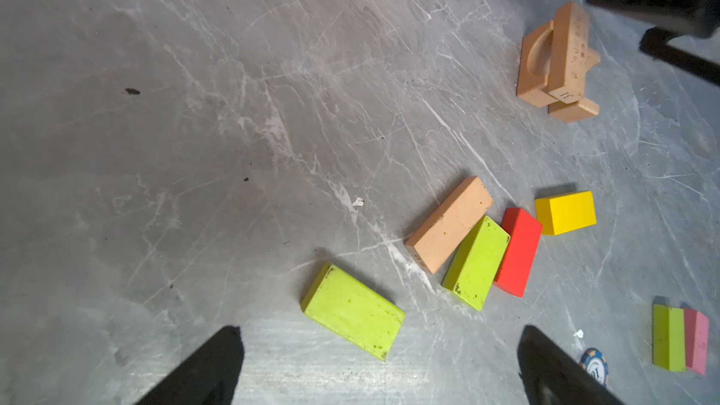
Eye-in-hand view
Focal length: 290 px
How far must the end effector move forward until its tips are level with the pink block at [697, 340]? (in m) Close to 0.147 m.
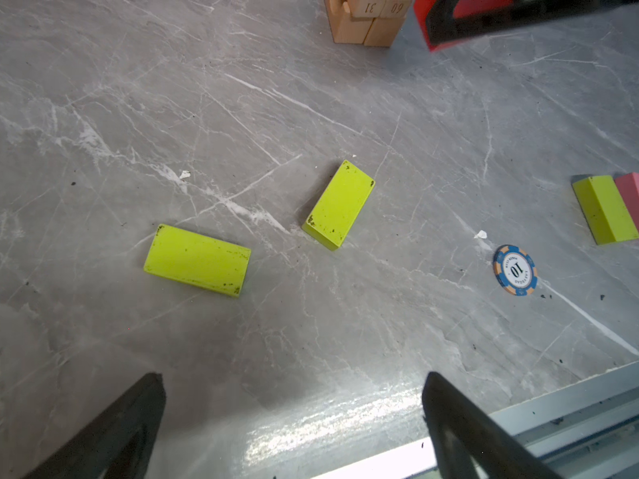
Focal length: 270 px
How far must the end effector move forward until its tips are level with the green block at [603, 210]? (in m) Close to 0.165 m.
